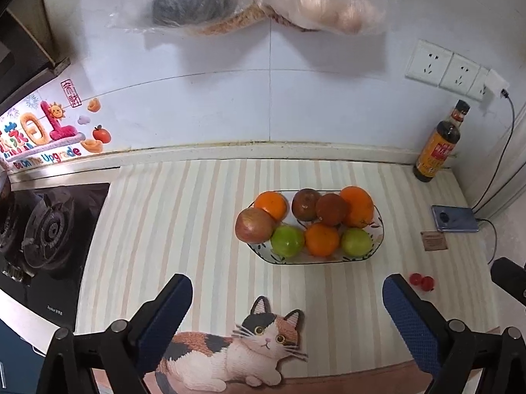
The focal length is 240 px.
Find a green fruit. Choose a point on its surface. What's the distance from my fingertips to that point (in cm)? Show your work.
Where the fingertips would meet: pixel (285, 268), depth ≈ 13.1 cm
Green fruit: pixel (287, 241), depth ≈ 39.8 cm
Ahead = object depth − fingertip depth = 39.8 − 13.1 = 26.7 cm
Right of the fingertips ≈ 0.3 cm
Down from the fingertips ≈ 2.3 cm
Total distance = √(ahead² + right² + down²) = √(26.7² + 0.3² + 2.3²) = 26.8 cm
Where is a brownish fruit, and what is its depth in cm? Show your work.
Location: (332, 209)
Edge pixels: (317, 200), (345, 218)
Apparent size = √((345 − 317)² + (218 − 200)²) = 33 px
Actual size ≈ 5.7 cm
Depth = focal length × actual size / apparent size = 240 × 5.7 / 33 = 41.5 cm
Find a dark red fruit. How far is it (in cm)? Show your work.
Location: (306, 204)
Edge pixels: (302, 221), (308, 188)
Apparent size = √((308 − 302)² + (221 − 188)²) = 34 px
Actual size ≈ 6.4 cm
Depth = focal length × actual size / apparent size = 240 × 6.4 / 34 = 45.2 cm
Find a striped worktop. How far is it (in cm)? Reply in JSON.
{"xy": [192, 215], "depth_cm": 47.8}
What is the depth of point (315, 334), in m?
0.366
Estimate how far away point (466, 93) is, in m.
0.377
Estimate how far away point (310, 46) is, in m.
0.338
